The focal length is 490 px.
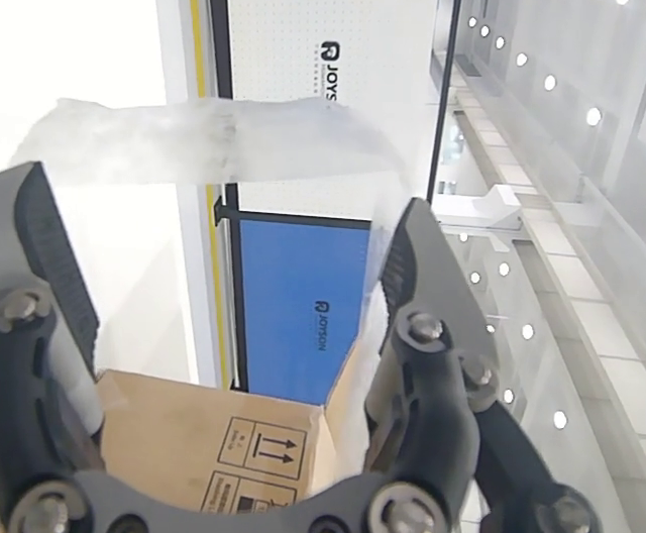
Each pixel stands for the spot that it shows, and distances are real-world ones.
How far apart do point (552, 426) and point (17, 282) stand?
6780 millimetres

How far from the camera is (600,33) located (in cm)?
518.5

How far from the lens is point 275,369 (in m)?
3.37

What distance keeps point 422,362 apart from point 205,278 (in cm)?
259.8

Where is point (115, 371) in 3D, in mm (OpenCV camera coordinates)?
(-147, 78, 337)

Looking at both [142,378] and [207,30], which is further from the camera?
[207,30]

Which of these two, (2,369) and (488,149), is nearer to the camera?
(2,369)

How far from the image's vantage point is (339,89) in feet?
7.39

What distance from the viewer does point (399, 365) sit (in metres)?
0.10

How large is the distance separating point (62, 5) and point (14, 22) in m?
0.04

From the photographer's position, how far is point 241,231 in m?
2.77

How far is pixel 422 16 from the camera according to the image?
204.7 cm

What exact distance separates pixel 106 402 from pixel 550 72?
266.96 inches

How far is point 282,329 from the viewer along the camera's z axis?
315.0cm

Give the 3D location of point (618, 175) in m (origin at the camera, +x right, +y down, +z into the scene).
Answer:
(3.010, -0.950, 5.401)

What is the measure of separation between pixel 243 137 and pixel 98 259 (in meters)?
0.24

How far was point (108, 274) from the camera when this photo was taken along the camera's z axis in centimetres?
33.1

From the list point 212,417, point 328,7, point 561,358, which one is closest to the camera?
point 212,417

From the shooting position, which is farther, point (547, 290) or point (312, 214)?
point (547, 290)

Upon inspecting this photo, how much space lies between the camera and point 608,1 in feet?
16.39

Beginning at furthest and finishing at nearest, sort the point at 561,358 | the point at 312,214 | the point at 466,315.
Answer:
the point at 561,358, the point at 312,214, the point at 466,315

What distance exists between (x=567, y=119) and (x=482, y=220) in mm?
1498

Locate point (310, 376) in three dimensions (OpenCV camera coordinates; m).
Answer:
(-0.088, 0.718, 3.345)
